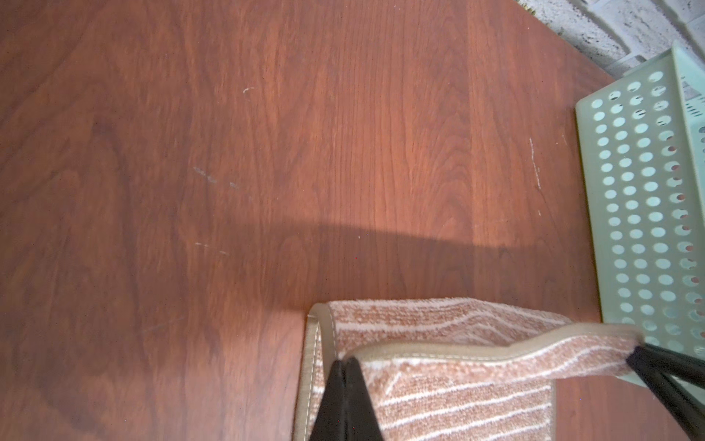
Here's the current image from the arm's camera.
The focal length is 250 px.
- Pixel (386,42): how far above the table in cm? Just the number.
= 0.0
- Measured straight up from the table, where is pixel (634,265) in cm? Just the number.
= 3.4
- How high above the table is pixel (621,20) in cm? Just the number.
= 2.8
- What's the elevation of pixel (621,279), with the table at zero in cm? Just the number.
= 2.1
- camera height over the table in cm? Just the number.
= 14.9
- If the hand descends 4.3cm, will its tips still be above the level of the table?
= yes
